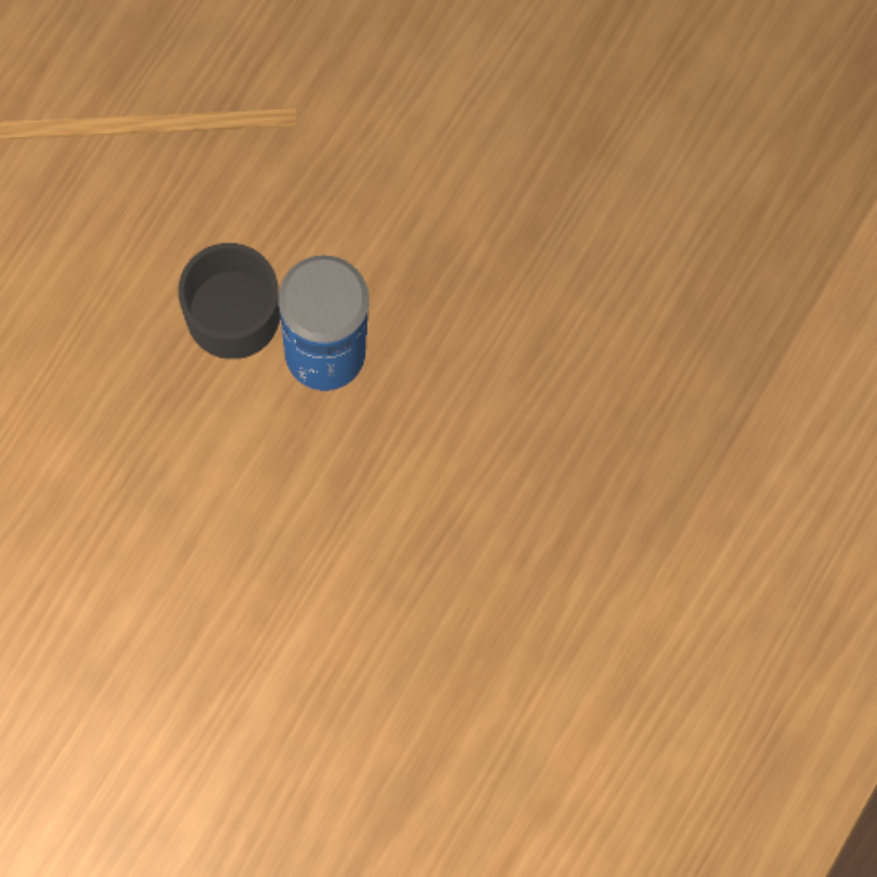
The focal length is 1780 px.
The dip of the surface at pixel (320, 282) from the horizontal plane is 0°.
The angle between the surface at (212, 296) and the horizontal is 0°.
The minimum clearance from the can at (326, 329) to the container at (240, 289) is 0.8 centimeters.
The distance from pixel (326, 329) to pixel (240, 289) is 15.6 centimeters.
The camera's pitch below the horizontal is 78°.
